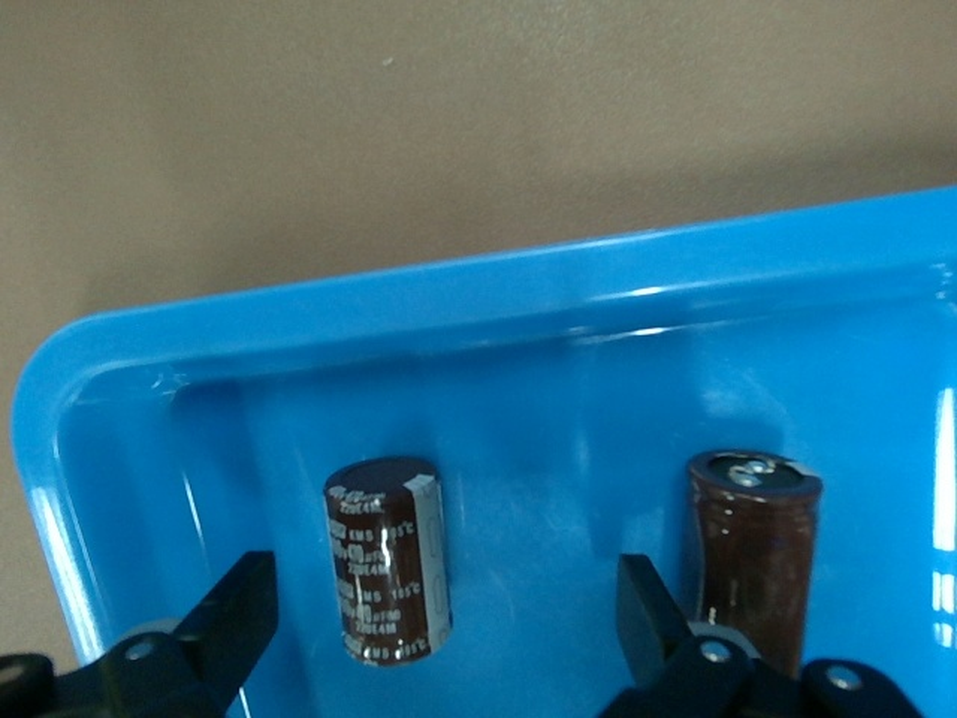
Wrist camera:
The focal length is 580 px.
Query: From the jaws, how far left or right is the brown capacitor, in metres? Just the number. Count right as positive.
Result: -0.013
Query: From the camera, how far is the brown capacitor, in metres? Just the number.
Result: 0.142
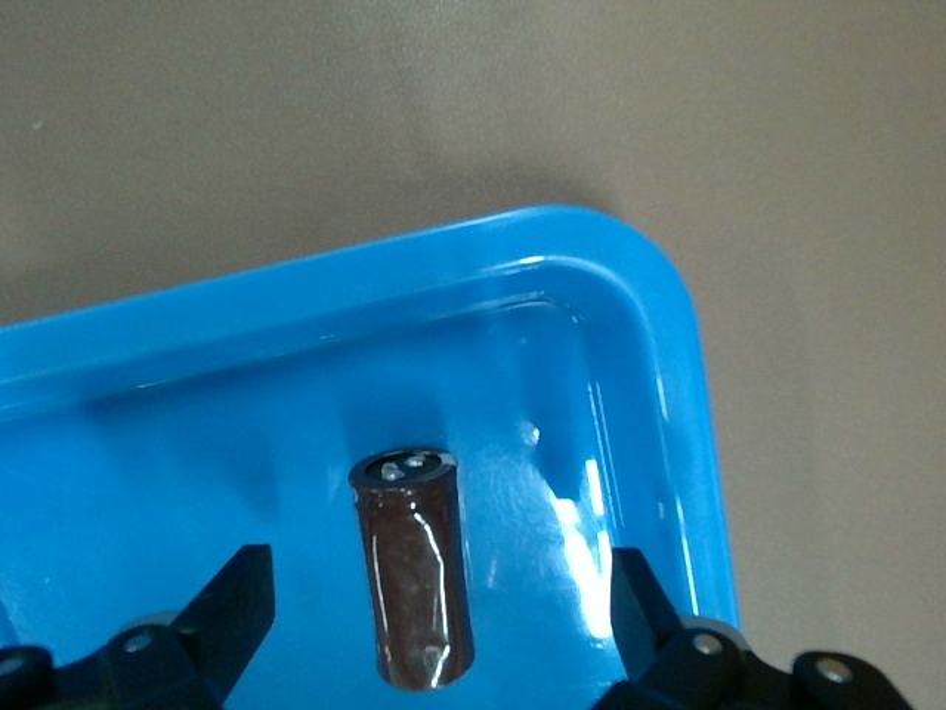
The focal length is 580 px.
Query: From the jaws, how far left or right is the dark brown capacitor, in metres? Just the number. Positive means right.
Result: -0.006
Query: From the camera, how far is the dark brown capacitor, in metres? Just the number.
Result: 0.151
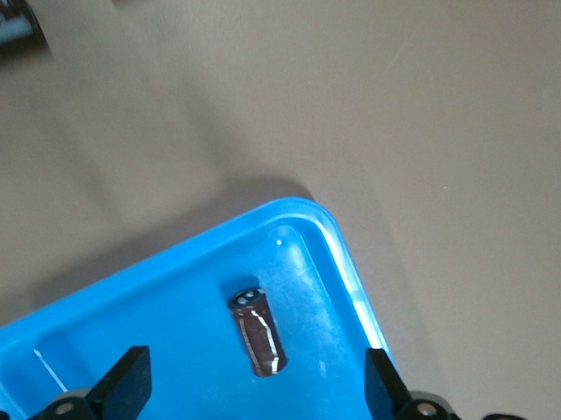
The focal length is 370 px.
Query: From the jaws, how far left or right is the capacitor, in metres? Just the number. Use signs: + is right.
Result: -0.006
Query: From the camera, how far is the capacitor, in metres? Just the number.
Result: 0.260
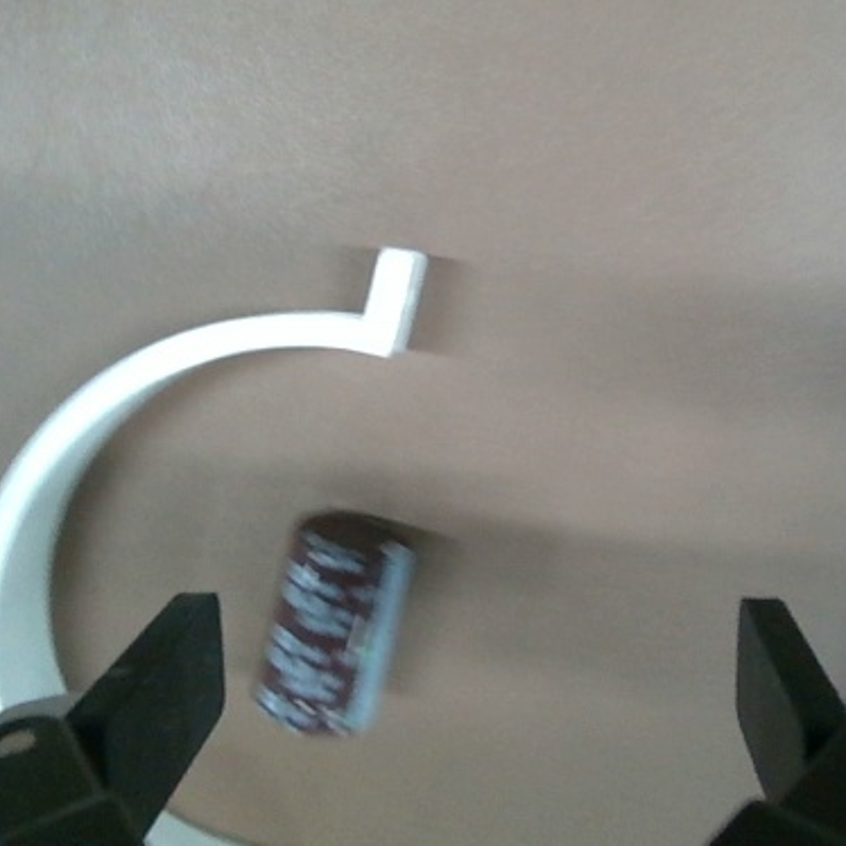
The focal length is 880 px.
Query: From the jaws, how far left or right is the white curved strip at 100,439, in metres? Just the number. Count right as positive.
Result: -0.103
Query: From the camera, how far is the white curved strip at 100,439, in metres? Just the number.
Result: 0.227
